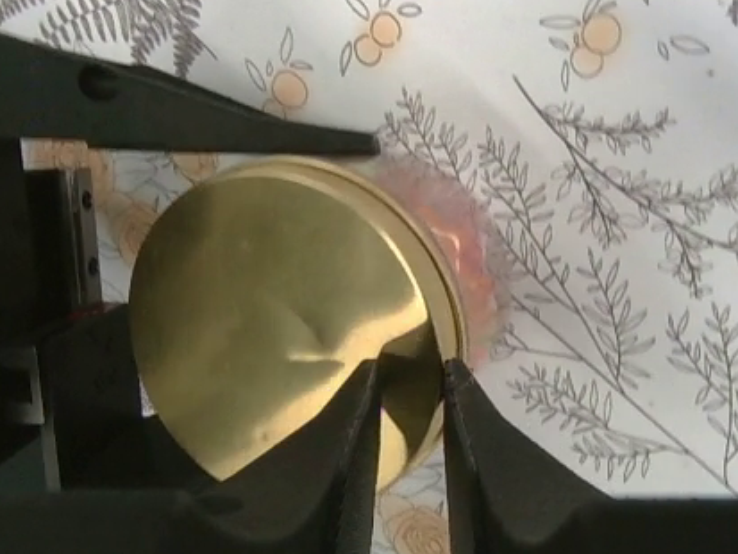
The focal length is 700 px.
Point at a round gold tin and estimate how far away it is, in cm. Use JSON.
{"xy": [283, 272], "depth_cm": 15.1}
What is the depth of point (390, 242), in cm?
14.3
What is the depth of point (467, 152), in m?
0.202
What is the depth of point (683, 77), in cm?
17.6
